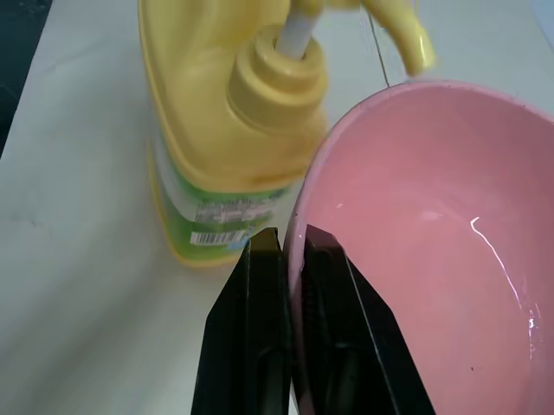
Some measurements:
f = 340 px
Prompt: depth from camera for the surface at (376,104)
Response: The surface at (376,104) sits about 10.2 cm away.

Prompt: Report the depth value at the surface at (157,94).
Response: That's 12.6 cm.

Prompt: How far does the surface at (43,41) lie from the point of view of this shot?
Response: The depth is 27.6 cm.

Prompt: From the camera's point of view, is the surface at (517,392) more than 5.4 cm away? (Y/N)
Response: Y.

